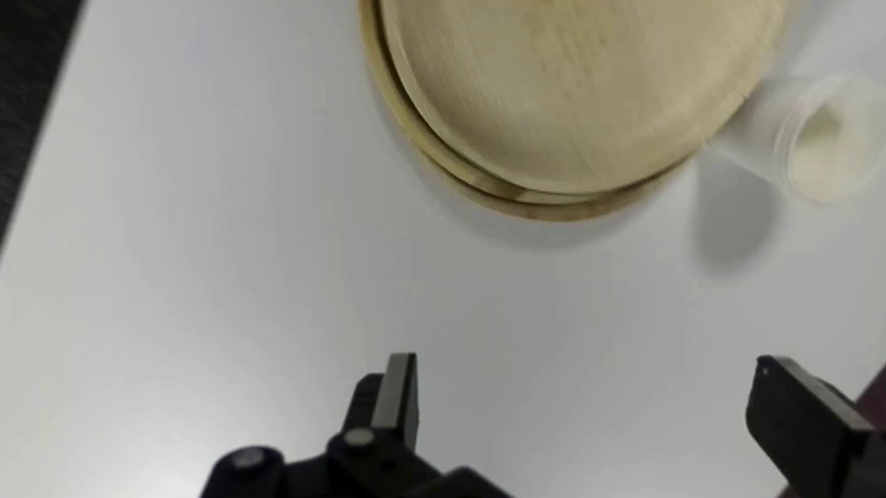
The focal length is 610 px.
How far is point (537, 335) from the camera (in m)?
0.482
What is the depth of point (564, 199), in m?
0.417
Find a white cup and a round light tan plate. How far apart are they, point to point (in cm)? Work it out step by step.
White cup: at (808, 134), depth ≈ 39.5 cm
Round light tan plate: at (573, 78), depth ≈ 37.2 cm
Gap in the image plane ≈ 15.8 cm
Depth gap = 39.5 - 37.2 = 2.3 cm
Straight-line distance = √(gap in the image plane² + depth gap²) = √(15.8² + 2.3²) = 16.0 cm
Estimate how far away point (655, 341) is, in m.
0.523
